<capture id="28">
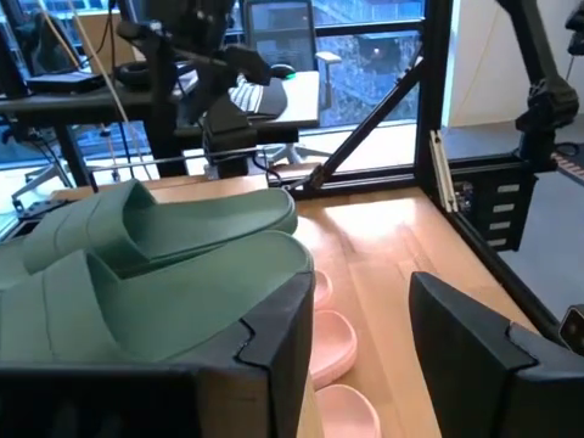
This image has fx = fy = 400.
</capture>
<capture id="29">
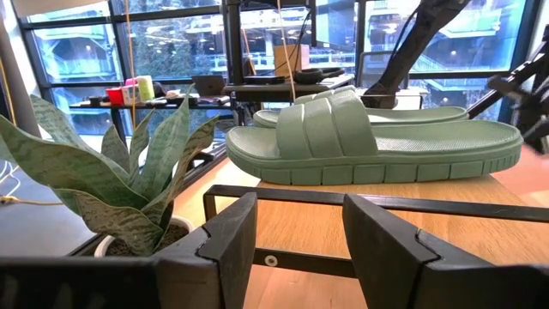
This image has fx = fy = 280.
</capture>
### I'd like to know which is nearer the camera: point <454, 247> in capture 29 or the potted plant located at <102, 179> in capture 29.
point <454, 247> in capture 29

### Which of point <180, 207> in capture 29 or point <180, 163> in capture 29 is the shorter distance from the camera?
point <180, 163> in capture 29

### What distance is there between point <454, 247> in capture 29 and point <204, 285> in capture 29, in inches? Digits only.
2.2

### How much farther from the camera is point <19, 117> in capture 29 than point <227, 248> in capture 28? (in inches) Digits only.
98.4

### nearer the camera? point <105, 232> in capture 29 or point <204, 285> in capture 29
point <204, 285> in capture 29

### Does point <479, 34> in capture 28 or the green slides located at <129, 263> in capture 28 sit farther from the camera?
point <479, 34> in capture 28

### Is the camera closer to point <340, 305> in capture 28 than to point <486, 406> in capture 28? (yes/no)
no

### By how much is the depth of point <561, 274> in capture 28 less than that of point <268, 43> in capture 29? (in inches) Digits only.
50.3

